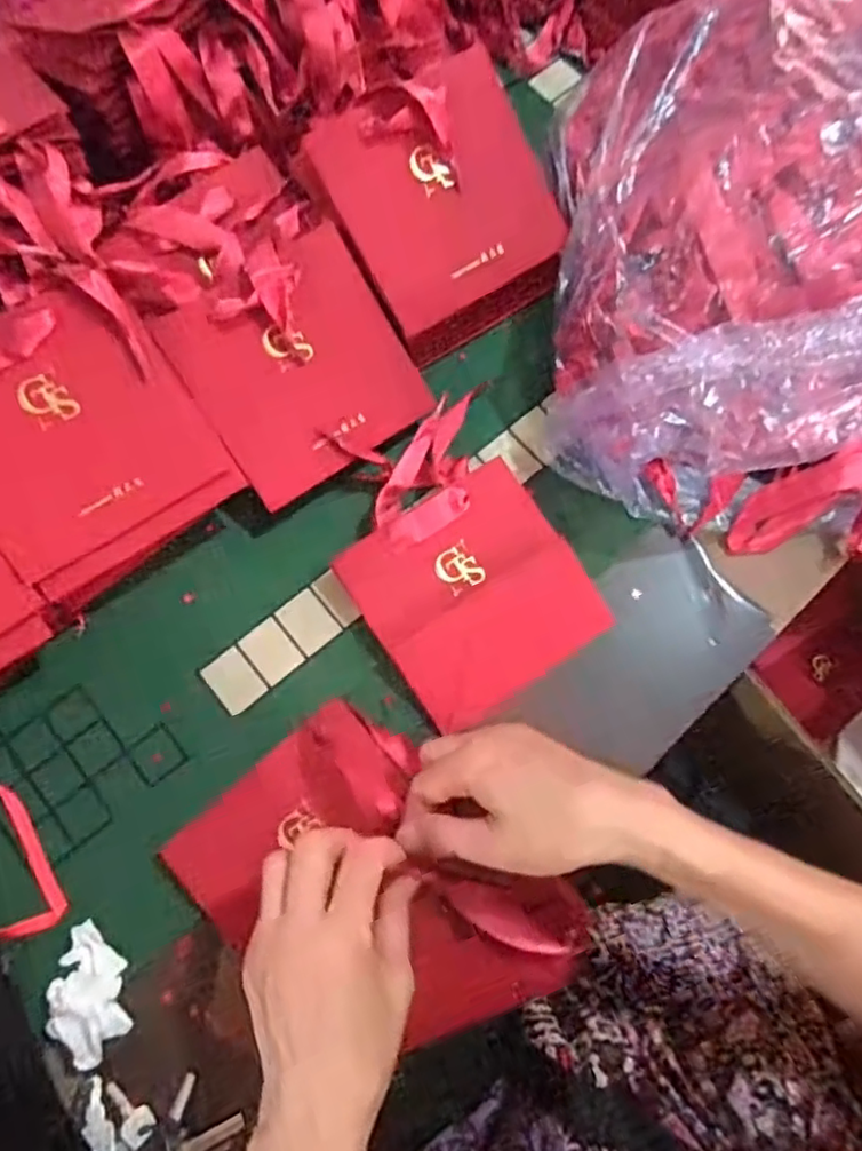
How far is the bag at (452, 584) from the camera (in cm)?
48.1
